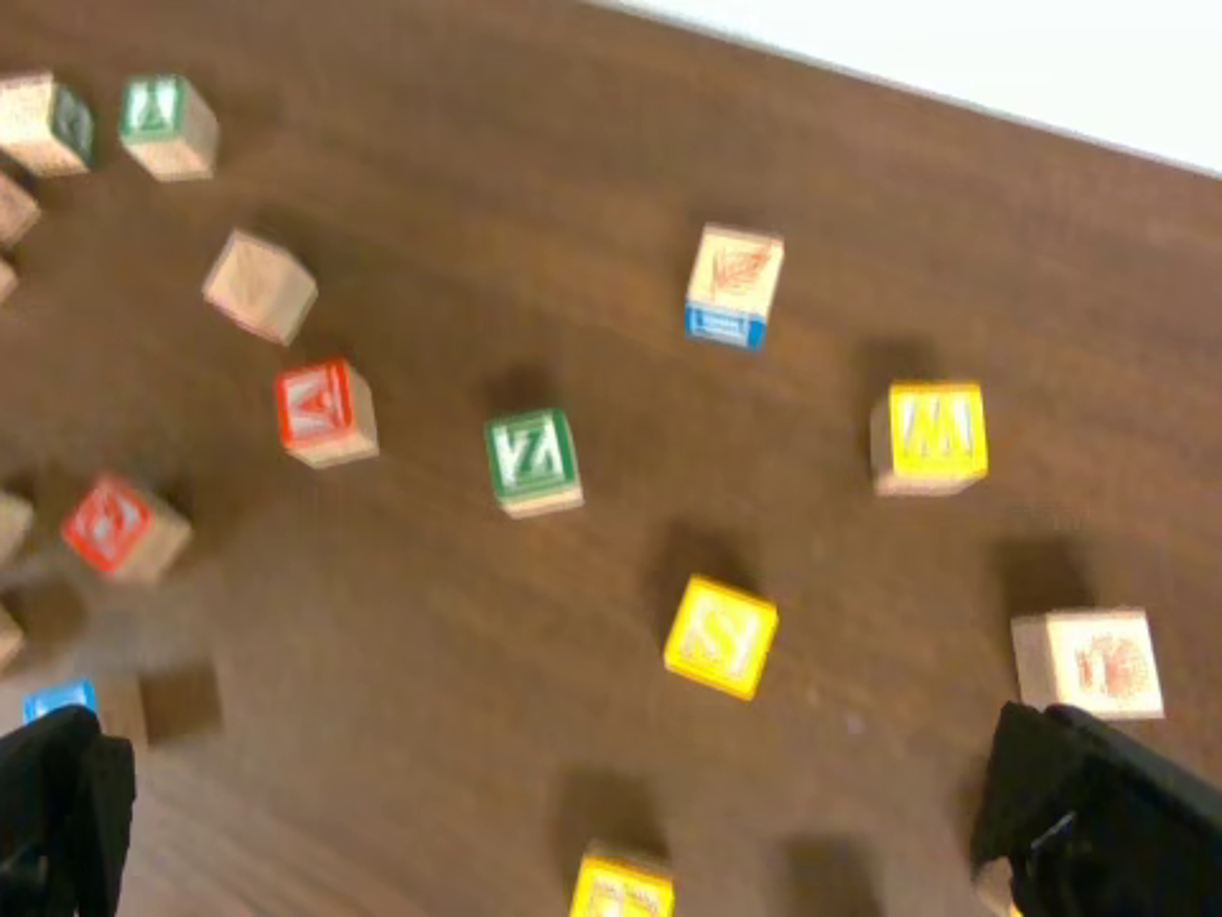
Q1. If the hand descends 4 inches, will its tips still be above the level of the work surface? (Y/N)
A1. Y

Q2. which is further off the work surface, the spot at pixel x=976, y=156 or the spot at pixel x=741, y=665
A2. The spot at pixel x=741, y=665

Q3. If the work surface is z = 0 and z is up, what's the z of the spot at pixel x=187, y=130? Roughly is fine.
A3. 1 inch

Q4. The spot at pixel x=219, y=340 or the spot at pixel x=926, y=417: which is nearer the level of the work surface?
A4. The spot at pixel x=219, y=340

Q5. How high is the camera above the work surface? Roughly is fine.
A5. 13 inches

